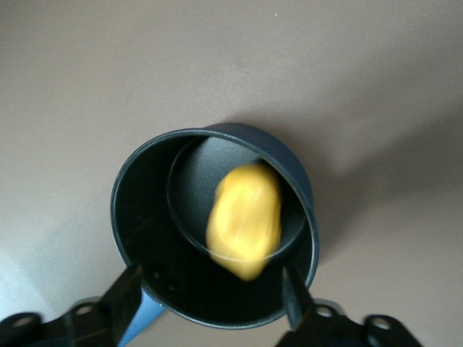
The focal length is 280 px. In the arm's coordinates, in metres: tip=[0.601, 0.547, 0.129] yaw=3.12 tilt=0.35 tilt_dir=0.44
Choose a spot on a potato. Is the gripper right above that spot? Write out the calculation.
Potato: at (245, 220)
Where the gripper would land: (246, 224)
Gap right in the picture ≈ -0.001 m
Gap up in the picture ≈ 0.003 m
Picture right, in the arm's axes = (cos(yaw), sin(yaw)) = (cos(3.12), sin(3.12)) = (-1.000, 0.022)
Picture up, in the arm's axes = (-sin(yaw), cos(yaw)) = (-0.022, -1.000)
Move = gap right × picture right + gap up × picture up = -0.001 × (-1.000, 0.022) + 0.003 × (-0.022, -1.000) = (0.001, -0.003) m
Target = tip + move = (0.601, 0.547) + (0.001, -0.003) = (0.602, 0.544) m
Distance to move = √(0.001² + (-0.003)²) = 0.003 m
Lined up (within 0.02 m)? 0.003 < 0.02, so yes
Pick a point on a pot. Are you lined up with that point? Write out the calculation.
Pot: at (145, 239)
Where the gripper would land: (246, 224)
Gap right in the picture ≈ -0.097 m
Gap up in the picture ≈ -0.027 m
Picture right, in the arm's axes = (cos(yaw), sin(yaw)) = (cos(3.12), sin(3.12)) = (-1.000, 0.022)
Picture up, in the arm's axes = (-sin(yaw), cos(yaw)) = (-0.022, -1.000)
Move = gap right × picture right + gap up × picture up = -0.097 × (-1.000, 0.022) + (-0.027) × (-0.022, -1.000) = (0.098, 0.025) m
Target = tip + move = (0.601, 0.547) + (0.098, 0.025) = (0.699, 0.572) m
Distance to move = √(0.098² + 0.025²) = 0.101 m
Lined up (within 0.02 m)? 0.101 ≥ 0.02, so no
